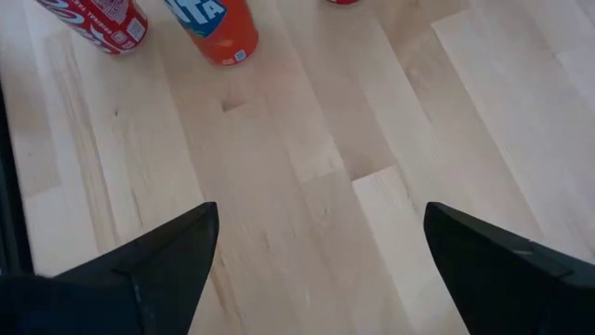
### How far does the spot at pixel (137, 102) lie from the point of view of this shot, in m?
roughly 0.323 m

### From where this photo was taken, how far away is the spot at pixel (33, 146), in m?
roughly 0.324 m

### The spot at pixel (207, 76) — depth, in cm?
roughly 32.1 cm

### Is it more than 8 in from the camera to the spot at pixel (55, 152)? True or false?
true

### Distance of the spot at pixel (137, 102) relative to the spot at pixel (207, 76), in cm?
roughly 8.1 cm

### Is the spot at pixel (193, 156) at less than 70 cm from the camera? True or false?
true

